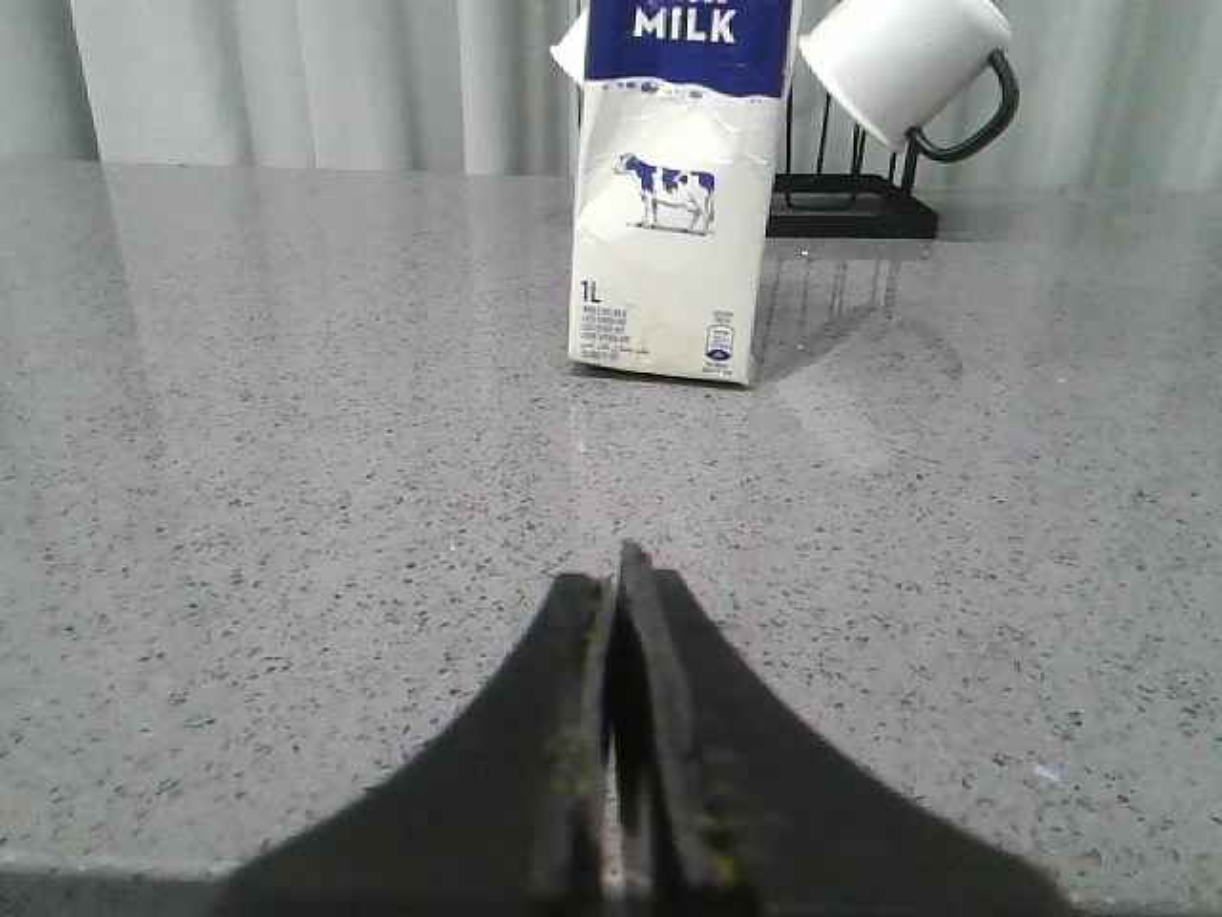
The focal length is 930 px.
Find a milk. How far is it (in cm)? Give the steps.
Location: (684, 77)
Opposite edges: (579, 171), (770, 192)
Size in pixels = sqrt((770 - 579)**2 + (192 - 171)**2) = 192 px
Actual size ~ 7.1 cm
Depth = focal length * actual size / size in pixels = 930 * 7.1 / 192 = 34.4 cm
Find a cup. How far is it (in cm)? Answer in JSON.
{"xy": [892, 58], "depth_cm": 52.1}
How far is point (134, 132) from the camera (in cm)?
74.5
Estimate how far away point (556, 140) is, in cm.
74.5
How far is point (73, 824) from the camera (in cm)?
18.1
